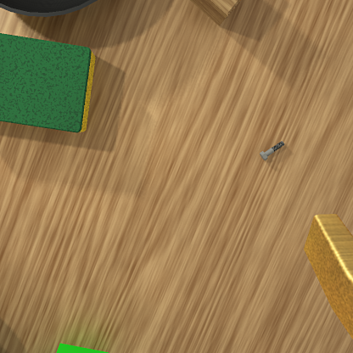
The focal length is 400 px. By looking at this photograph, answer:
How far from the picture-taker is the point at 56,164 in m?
0.372

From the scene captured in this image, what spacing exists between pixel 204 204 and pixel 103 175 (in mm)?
100

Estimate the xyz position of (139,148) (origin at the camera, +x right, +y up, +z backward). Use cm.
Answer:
(-3.5, 2.6, -37.7)

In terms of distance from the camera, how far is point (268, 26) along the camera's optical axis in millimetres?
372

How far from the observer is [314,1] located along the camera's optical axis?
0.373 m

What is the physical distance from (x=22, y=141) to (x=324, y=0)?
30.4 centimetres

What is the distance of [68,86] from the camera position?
0.329m

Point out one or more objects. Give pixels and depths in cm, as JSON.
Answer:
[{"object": "sponge", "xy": [21, 80], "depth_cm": 32.5}, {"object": "bolt", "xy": [271, 150], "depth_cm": 38.1}]

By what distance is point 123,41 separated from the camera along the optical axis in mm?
363

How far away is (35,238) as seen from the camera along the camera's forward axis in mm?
379

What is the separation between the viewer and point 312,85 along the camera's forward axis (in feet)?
1.255

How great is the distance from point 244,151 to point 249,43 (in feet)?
0.325

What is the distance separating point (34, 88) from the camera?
0.326 metres

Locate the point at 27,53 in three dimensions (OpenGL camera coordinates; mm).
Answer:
(-122, 100, -322)

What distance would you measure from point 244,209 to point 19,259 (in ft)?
0.725
